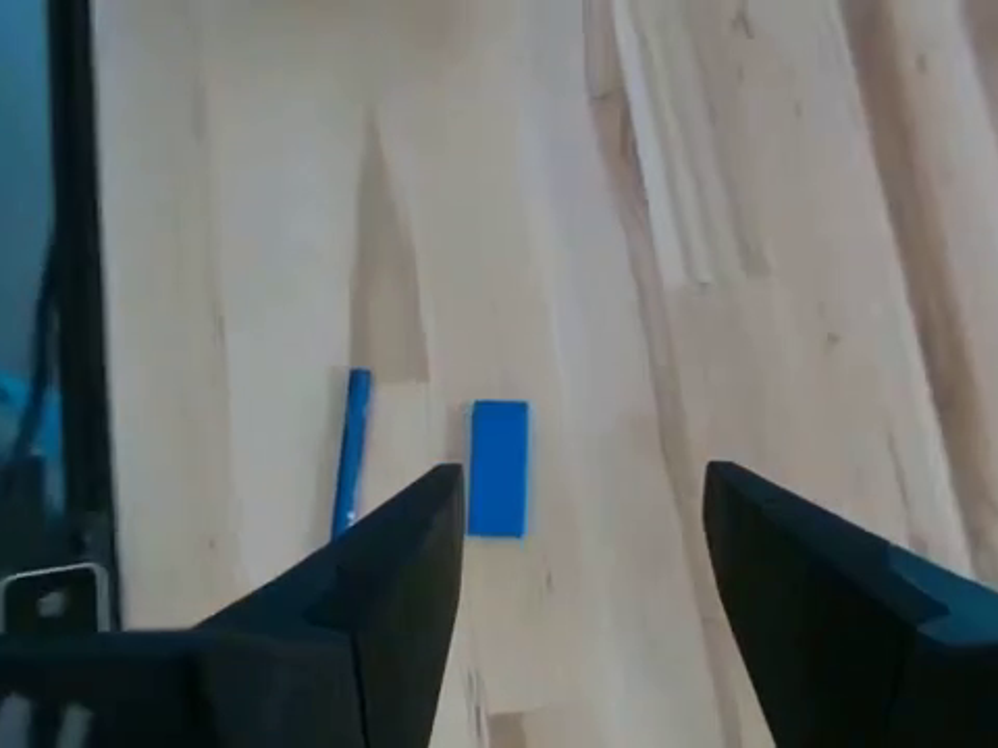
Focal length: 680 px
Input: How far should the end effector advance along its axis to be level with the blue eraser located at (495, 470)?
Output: 12.8 centimetres.
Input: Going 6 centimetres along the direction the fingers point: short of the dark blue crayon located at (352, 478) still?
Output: Yes.
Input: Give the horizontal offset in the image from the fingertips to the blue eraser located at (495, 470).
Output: Left: 2.3 centimetres.
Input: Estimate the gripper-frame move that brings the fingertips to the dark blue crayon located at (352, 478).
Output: Left: 7.8 centimetres; down: 7.2 centimetres; forward: 13.1 centimetres.
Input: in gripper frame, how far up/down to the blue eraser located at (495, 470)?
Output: Down: 6.6 centimetres.
